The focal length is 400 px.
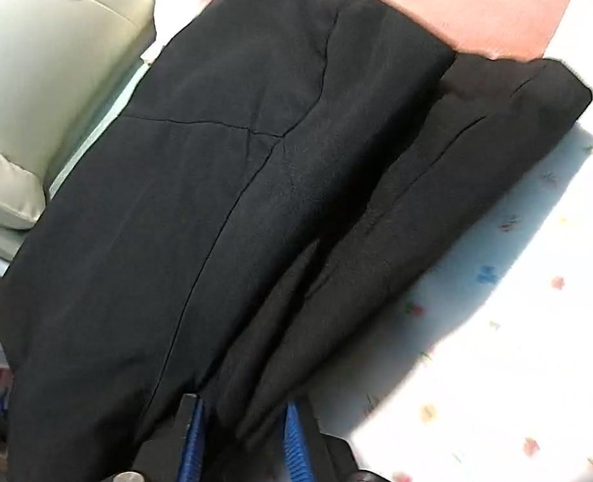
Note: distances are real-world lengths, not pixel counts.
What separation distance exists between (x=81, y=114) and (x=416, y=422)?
22.35 inches

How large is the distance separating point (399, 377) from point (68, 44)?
58.2cm

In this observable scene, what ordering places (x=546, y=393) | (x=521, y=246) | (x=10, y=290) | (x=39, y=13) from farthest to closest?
1. (x=39, y=13)
2. (x=10, y=290)
3. (x=521, y=246)
4. (x=546, y=393)

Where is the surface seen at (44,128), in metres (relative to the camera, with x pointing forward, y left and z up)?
(0.464, 0.342, 0.174)

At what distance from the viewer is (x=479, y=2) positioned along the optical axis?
19.4 cm

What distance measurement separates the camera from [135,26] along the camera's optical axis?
49.7 centimetres

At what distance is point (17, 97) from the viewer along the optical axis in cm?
42.7

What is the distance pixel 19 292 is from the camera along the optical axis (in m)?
0.234

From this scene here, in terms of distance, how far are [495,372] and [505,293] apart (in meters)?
0.027

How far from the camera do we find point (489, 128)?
11.9 centimetres

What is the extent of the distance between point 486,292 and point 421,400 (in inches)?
1.69

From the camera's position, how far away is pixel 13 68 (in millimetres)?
413

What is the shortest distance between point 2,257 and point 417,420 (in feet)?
1.814

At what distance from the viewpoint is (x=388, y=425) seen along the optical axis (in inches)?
4.89

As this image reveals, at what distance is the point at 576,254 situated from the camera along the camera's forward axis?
112 millimetres

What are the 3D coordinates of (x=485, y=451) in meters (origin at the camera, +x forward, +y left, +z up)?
(0.102, -0.062, -0.062)

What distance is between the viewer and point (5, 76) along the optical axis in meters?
0.409

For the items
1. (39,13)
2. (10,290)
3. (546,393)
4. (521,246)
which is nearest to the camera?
(546,393)

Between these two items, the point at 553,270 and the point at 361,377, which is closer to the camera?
the point at 553,270

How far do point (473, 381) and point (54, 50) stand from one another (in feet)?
1.976

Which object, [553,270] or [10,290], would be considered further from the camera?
[10,290]

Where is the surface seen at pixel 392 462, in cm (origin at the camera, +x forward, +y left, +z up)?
(11.6, -3.5, -7.2)
